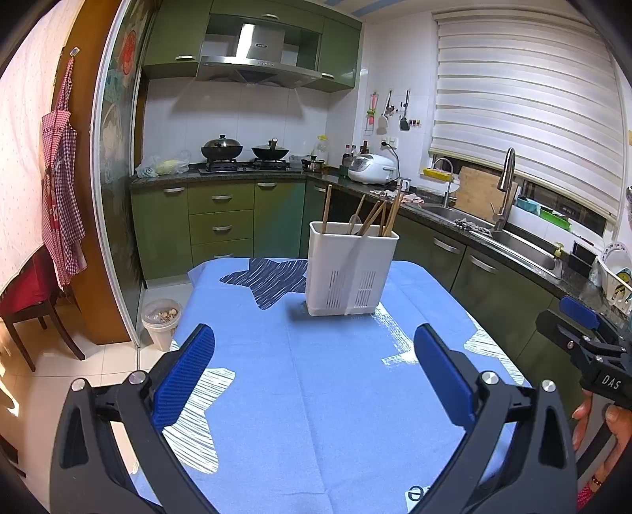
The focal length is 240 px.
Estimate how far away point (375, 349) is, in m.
0.366
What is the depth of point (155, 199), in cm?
129.0
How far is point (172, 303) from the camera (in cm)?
119.0
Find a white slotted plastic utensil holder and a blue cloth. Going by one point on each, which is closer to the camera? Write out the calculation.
White slotted plastic utensil holder: at (347, 268), depth ≈ 39.3 cm
Blue cloth: at (326, 420), depth ≈ 24.7 cm
Comparison: 24.7 < 39.3
Closer: blue cloth
